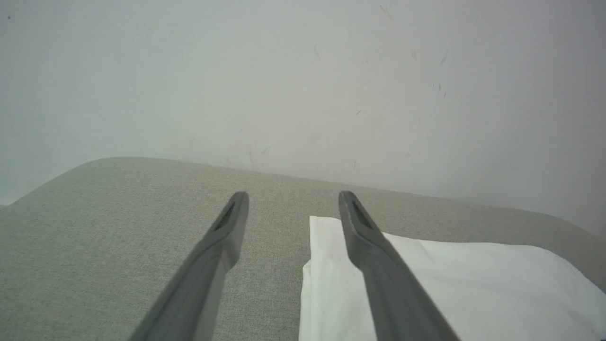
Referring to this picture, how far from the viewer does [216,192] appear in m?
0.360

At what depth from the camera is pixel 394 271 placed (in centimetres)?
6.3

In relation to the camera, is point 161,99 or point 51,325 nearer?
point 51,325

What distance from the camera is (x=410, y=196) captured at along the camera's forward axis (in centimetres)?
41.4

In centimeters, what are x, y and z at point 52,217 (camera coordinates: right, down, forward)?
(-29.9, 6.4, 26.7)

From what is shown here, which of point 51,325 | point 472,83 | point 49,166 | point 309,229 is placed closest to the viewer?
point 51,325

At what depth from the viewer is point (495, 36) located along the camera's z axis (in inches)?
18.05

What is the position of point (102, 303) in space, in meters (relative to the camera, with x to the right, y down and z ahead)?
(-0.165, 0.117, 0.186)

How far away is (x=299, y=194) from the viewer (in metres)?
0.375

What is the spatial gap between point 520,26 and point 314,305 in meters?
0.645

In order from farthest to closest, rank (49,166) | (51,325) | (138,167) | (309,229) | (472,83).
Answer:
(49,166), (472,83), (138,167), (309,229), (51,325)

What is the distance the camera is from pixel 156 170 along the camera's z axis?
0.404m

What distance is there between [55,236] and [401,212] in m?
0.439

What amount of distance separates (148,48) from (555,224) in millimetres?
868

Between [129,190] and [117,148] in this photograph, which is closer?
[129,190]

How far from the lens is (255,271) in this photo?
0.235m

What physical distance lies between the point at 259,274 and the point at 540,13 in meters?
0.701

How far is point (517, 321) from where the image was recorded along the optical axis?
0.217 m

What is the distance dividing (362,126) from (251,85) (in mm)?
271

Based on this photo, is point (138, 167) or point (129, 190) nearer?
point (129, 190)

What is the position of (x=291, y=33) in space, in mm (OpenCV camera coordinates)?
(-19, -262, 462)

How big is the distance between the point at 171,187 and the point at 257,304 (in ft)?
0.783

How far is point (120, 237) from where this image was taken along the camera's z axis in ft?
0.829
